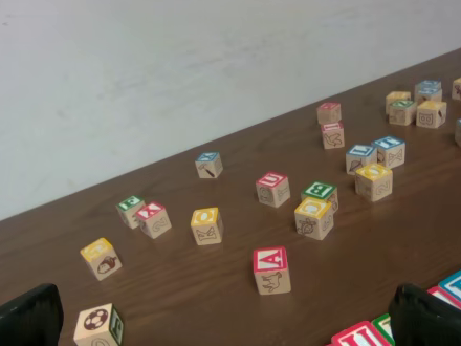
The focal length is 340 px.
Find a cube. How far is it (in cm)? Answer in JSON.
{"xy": [269, 269], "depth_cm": 29.6}
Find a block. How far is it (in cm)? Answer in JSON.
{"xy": [100, 325], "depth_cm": 28.4}
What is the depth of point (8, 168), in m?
0.54
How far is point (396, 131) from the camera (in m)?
0.52
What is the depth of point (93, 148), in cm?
57.7
